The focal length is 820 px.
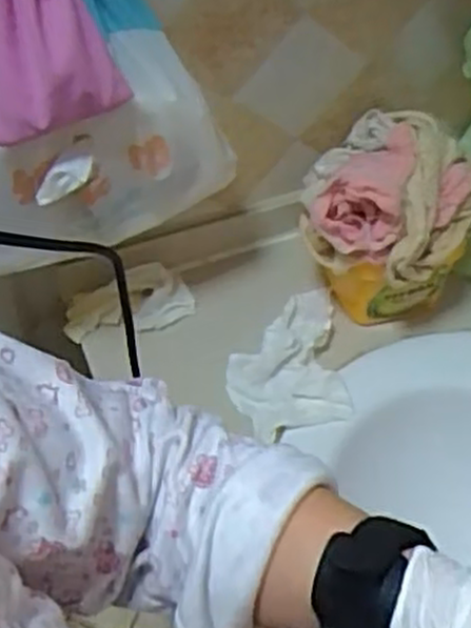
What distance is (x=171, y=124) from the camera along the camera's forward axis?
639 millimetres

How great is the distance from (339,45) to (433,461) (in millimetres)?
396

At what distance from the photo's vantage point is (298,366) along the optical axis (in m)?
0.808

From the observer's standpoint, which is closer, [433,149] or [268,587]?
[268,587]

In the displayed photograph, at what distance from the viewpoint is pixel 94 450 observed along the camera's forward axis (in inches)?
14.38

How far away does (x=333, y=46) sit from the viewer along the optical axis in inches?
30.32

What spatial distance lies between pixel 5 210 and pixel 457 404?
44.6 centimetres

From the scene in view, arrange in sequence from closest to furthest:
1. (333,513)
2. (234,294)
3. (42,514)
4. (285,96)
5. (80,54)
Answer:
1. (42,514)
2. (333,513)
3. (80,54)
4. (285,96)
5. (234,294)

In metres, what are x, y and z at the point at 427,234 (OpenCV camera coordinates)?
(0.163, -0.069, 0.705)

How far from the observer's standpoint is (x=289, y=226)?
91.3 cm

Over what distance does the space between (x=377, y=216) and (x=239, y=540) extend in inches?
15.94

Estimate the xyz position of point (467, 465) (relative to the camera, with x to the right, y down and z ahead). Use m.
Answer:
(0.207, 0.135, 0.760)

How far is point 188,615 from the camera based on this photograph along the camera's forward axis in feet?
1.241

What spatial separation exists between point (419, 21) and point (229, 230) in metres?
0.289

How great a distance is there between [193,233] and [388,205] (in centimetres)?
25.1

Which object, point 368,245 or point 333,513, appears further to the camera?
point 368,245

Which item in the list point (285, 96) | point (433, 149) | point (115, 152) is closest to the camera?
point (115, 152)

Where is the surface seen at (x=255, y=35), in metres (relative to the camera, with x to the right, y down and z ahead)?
(0.018, -0.253, 0.728)

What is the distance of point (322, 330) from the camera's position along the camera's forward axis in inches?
32.14

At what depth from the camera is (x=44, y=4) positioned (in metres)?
0.514

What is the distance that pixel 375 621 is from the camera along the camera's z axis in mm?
339

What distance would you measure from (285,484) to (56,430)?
0.104m
